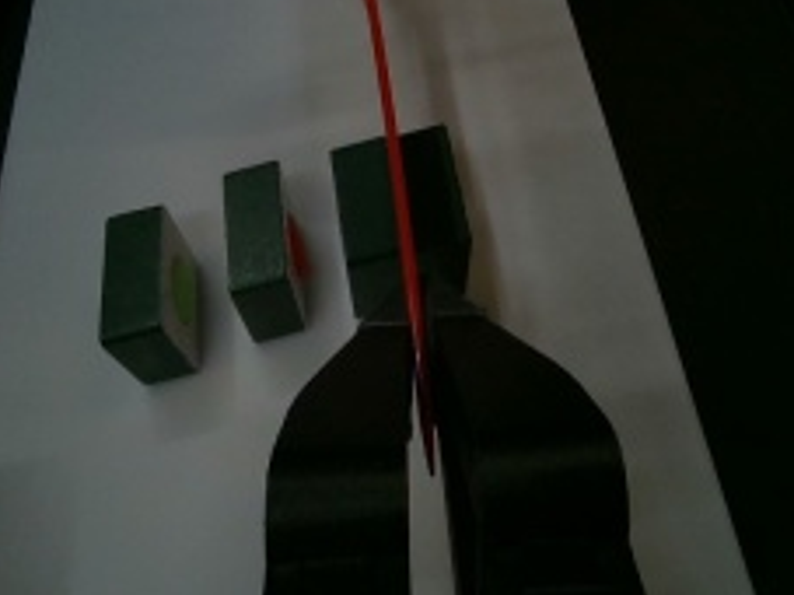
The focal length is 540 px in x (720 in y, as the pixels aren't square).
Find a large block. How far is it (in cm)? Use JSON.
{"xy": [152, 278], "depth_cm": 16.1}
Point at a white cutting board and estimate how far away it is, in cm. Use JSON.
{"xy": [89, 509], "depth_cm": 16.8}
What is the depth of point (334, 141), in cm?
21.2
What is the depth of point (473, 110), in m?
0.212
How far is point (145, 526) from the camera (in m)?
0.165
